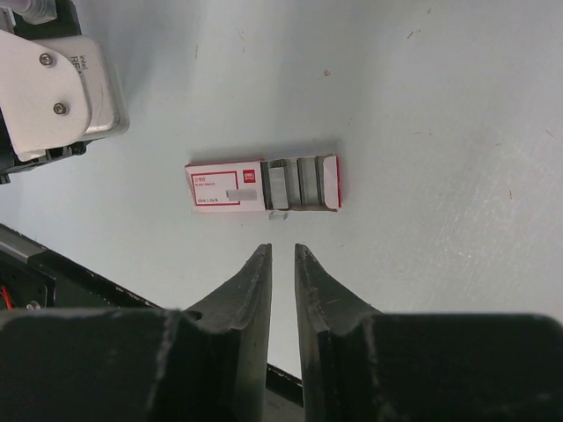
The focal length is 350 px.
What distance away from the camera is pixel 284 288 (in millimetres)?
285

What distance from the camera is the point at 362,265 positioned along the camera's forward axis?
0.259m

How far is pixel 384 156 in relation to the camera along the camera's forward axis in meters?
0.235

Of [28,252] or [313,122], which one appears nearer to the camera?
[313,122]

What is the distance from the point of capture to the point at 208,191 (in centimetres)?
27.6

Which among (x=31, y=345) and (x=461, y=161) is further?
(x=461, y=161)

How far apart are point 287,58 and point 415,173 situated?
120 mm

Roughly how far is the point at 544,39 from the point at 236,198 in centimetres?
21.8

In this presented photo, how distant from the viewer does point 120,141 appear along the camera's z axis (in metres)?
0.306

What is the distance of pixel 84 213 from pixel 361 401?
1.211ft

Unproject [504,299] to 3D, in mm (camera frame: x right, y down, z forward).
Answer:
(148, 58, 231)

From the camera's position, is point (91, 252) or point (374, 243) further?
point (91, 252)

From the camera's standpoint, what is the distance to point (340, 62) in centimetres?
23.1

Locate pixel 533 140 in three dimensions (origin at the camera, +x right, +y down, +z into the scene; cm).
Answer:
(14.9, -4.4, 20.5)

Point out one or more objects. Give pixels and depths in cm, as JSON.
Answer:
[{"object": "pink-and-white staple packet", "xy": [264, 185], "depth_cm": 26.0}]

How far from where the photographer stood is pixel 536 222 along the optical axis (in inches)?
8.42

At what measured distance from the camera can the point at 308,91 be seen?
242 mm

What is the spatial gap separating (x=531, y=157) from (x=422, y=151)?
63mm
